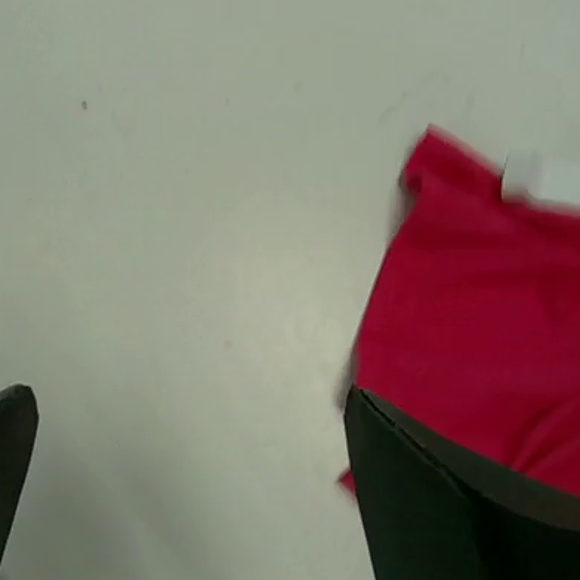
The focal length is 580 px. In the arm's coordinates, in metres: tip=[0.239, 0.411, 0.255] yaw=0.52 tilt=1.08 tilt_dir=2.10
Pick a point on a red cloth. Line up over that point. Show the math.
Red cloth: pixel (525, 327)
Going straight down, the gripper lands at: (214, 431)
Gap right in the picture ≈ 0.200 m
Gap up in the picture ≈ 0.067 m
Picture right, in the arm's axes = (cos(yaw), sin(yaw)) = (cos(0.52), sin(0.52)) = (0.868, 0.497)
Picture up, in the arm's axes = (-sin(yaw), cos(yaw)) = (-0.497, 0.868)
Move = gap right * picture right + gap up * picture up = 0.200 * (0.868, 0.497) + 0.067 * (-0.497, 0.868) = (0.140, 0.158) m
Target = tip + move = (0.239, 0.411) + (0.140, 0.158) = (0.379, 0.569) m
Distance to move = sqrt(0.140^2 + 0.158^2) = 0.211 m
Lined up already (within 0.02 m)? 0.211 >= 0.02, so no
